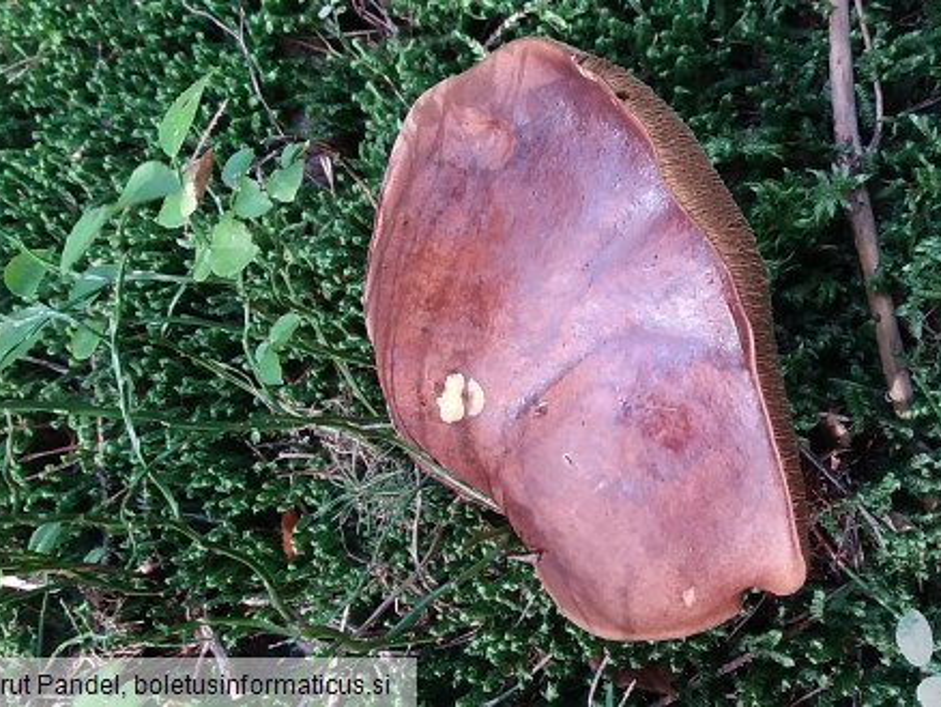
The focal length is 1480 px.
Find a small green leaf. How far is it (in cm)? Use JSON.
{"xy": [181, 119], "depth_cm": 30.2}
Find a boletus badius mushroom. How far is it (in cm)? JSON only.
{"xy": [589, 340], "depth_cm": 30.1}
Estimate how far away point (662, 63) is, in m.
0.375
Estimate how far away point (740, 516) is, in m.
0.292
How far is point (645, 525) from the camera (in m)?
0.301
